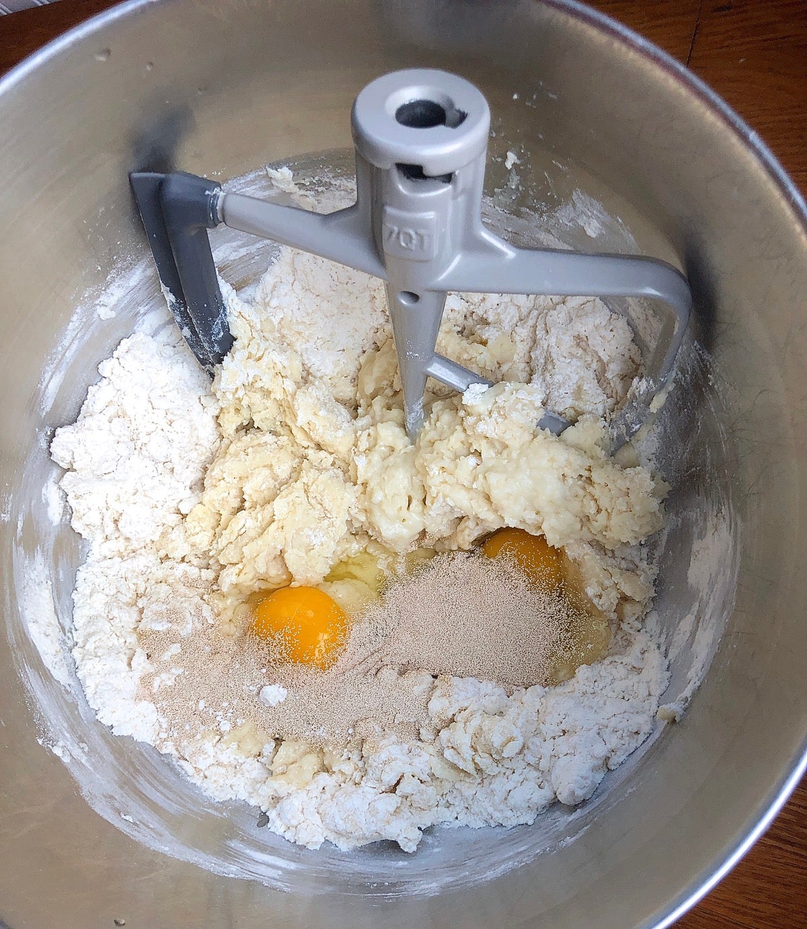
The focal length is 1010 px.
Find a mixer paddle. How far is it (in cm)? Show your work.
Pixel: (400, 240)
Edges: (135, 194), (688, 287)
Apparent span = sqrt((688 - 135)^2 + (287 - 194)^2) = 561 px
Real span ≈ 15.8 cm
Distance from the camera = focal length * real span / apparent span = 1010 * 15.8 / 561 = 28.4 cm
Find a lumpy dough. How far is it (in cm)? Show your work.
Pixel: (340, 500)
Edges: (61, 430), (661, 653)
Apparent span = sqrt((661 - 61)^2 + (653 - 430)^2) = 640 px
Real span ≈ 21.8 cm
Distance from the camera = focal length * real span / apparent span = 1010 * 21.8 / 640 = 34.4 cm
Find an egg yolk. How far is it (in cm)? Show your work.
Pixel: (301, 625)
Edges: (255, 607), (344, 643)
Apparent span = sqrt((344 - 255)^2 + (643 - 607)^2) = 96 px
Real span ≈ 3.3 cm
Distance from the camera = focal length * real span / apparent span = 1010 * 3.3 / 96 = 34.7 cm
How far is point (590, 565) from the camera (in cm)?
33.9
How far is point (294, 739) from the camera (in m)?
0.336
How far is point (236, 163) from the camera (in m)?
0.341
